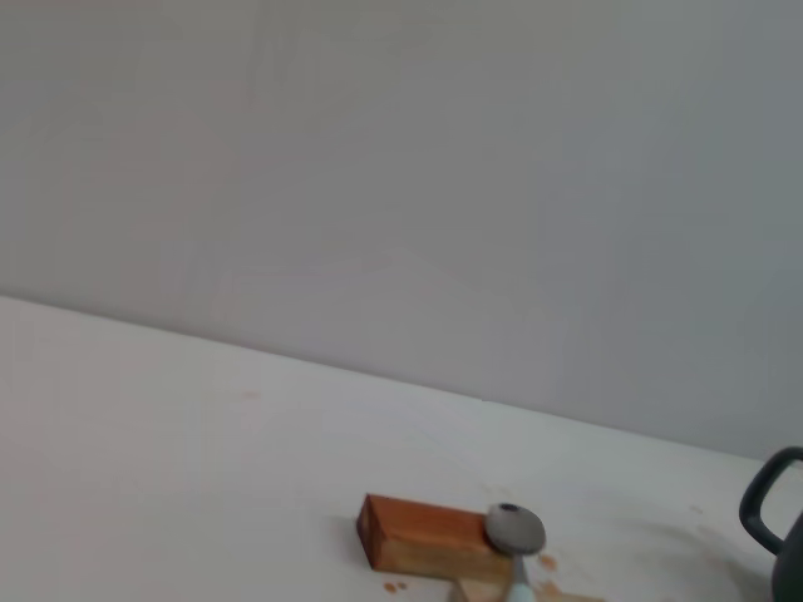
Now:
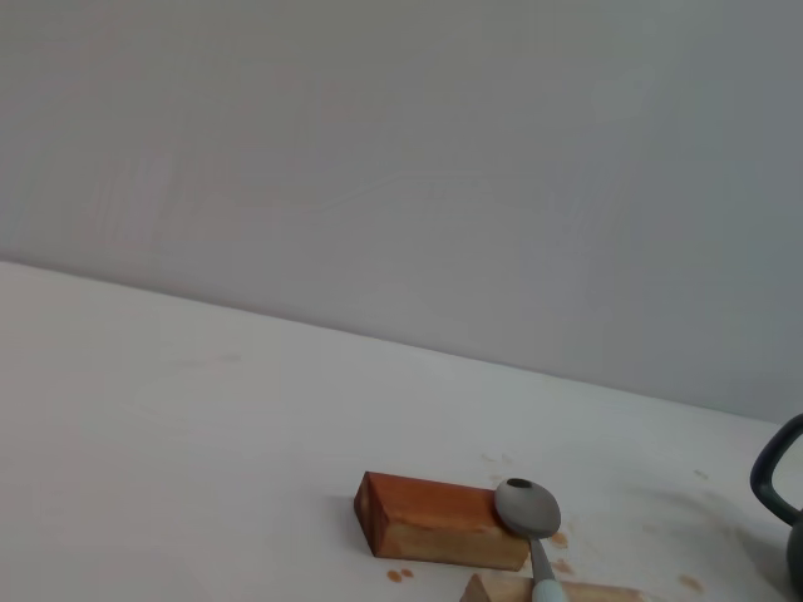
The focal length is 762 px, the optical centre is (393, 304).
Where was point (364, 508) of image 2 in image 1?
[365, 527]
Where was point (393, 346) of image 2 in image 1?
[402, 385]
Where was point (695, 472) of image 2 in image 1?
[691, 507]
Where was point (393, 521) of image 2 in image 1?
[389, 537]
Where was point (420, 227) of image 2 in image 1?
[428, 273]
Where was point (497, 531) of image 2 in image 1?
[485, 549]
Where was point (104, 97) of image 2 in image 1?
[141, 157]
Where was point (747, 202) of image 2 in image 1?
[740, 250]
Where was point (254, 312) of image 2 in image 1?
[272, 352]
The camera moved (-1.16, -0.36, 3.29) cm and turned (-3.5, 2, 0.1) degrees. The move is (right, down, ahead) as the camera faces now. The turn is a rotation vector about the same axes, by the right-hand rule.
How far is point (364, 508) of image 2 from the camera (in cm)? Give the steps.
In image 1: (365, 527)
Lens distortion: small
With the camera's turn undone = (365, 527) rotated by (3.5, -2, -0.1) degrees = (339, 478)
Disparity in y = 478 − 508 = -30 px
Pixels from centre = 478 − 304 = 174 px
Depth = (focal length × move down − pixels from centre × move ahead) ÷ disparity = (762 × (-0.36) − 174 × 3.29) ÷ (-30) = (-274.32 − 572.46) ÷ (-30) = -846.78 ÷ (-30) = 28.2 cm
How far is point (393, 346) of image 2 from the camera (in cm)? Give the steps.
In image 1: (402, 385)
Lens distortion: small
With the camera's turn undone = (402, 385) rotated by (3.5, -2, -0.1) degrees = (376, 338)
Disparity in x = 376 − 393 = -17 px
Pixels from centre = 376 − 393 = -17 px
Depth = (focal length × move right − pixels from centre × move ahead) ÷ disparity = (762 × (-1.16) − (-17) × 3.29) ÷ (-17) = (-883.92 − (-55.93)) ÷ (-17) = -827.99 ÷ (-17) = 48.7 cm
